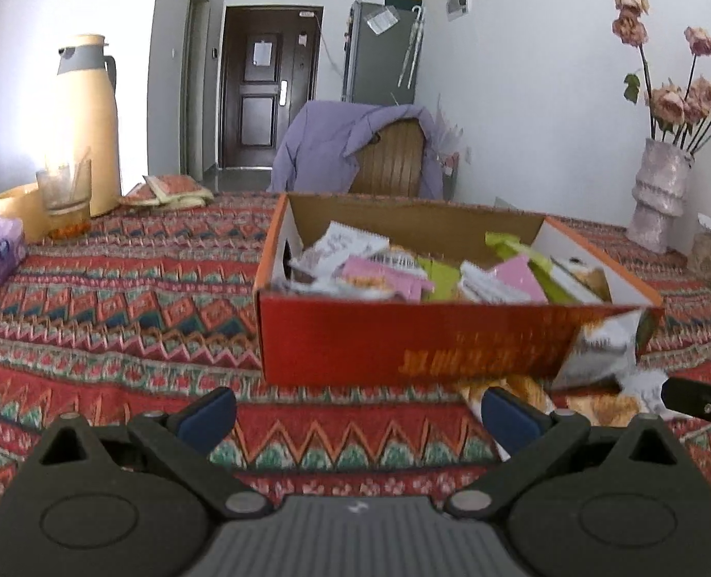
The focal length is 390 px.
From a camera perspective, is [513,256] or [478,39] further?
[478,39]

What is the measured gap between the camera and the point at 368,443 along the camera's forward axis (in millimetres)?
209

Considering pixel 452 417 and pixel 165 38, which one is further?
pixel 165 38

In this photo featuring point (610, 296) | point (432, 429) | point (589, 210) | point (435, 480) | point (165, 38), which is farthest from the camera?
point (165, 38)

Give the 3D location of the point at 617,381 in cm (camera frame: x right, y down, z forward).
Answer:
(21.2, 7.4, 25.2)

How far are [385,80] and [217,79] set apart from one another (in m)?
2.357

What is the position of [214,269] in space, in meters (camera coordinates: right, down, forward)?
(-0.149, -0.021, 0.388)

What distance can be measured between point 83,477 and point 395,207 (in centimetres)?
40.9

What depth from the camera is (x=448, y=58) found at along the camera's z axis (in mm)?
2108

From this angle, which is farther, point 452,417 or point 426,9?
point 426,9

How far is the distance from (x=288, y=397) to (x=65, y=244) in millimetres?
420

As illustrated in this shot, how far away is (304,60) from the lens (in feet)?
13.342

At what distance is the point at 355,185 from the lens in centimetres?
124.5

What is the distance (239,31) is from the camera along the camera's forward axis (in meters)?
3.741

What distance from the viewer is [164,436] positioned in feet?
0.254

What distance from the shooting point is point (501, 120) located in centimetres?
157.4

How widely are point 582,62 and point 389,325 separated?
131.3 cm

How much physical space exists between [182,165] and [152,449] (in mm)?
3811

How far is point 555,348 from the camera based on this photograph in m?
0.253

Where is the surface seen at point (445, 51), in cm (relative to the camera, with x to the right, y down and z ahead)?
(58.8, -157.1, 215.2)

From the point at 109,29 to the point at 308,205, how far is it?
2791mm

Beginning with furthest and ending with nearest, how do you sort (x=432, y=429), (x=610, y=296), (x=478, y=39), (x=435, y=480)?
(x=478, y=39) → (x=610, y=296) → (x=432, y=429) → (x=435, y=480)

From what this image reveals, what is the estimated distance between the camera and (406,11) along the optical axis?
2.483 metres
